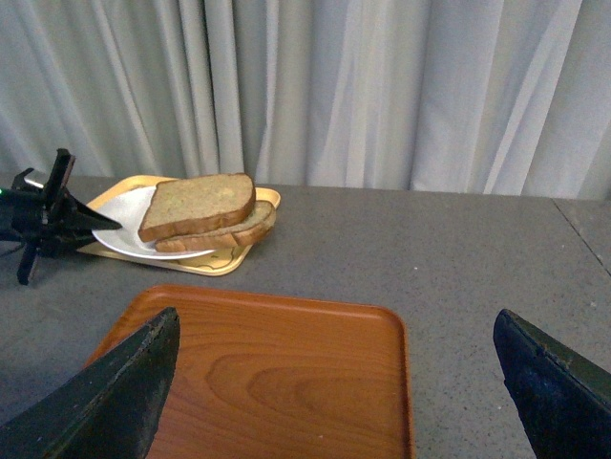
The surface at (x=265, y=79) is at a depth of 23.5 in.
The surface at (x=596, y=205) is at a depth of 24.9 in.
The surface at (x=448, y=308) is at a depth of 17.2 in.
The surface at (x=244, y=272) is at a depth of 19.5 in.
The surface at (x=228, y=236) is at a depth of 18.1 in.
The surface at (x=528, y=283) is at a depth of 18.5 in.
Relative to the camera, the surface at (x=550, y=262) sits at a depth of 19.8 in.
Between the surface at (x=550, y=262) and the surface at (x=244, y=272), the distance is 16.0 in.
